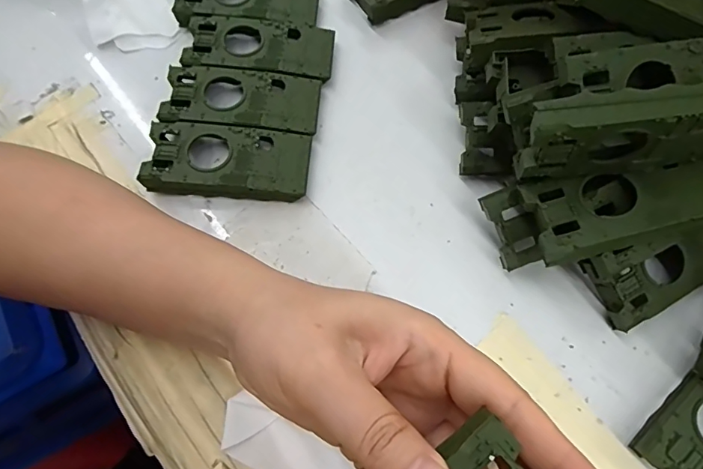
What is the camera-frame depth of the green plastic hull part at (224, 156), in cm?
30.8
